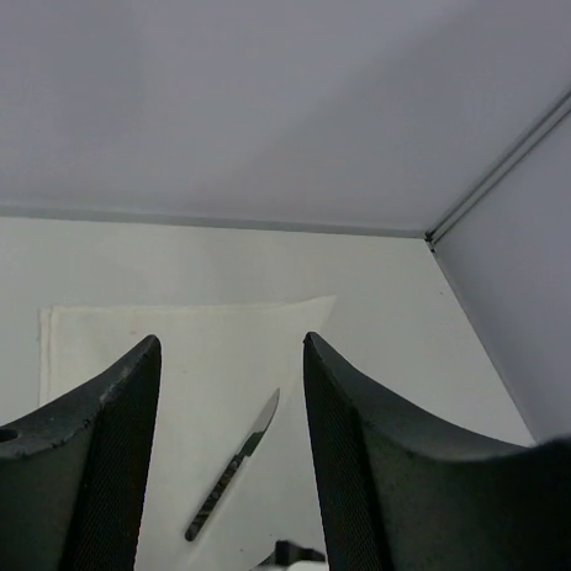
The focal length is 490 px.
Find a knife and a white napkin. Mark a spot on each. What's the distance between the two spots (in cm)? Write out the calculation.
Knife: pixel (260, 426), depth ~ 65.7 cm
White napkin: pixel (228, 355), depth ~ 70.3 cm
Gap in the image plane ~ 9.9 cm
Depth gap = 70.3 - 65.7 = 4.6 cm
Total distance = sqrt(gap in the image plane**2 + depth gap**2) = sqrt(9.9**2 + 4.6**2) = 10.9 cm
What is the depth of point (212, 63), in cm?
61.3
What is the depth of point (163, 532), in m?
0.541
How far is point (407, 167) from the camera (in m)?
0.878
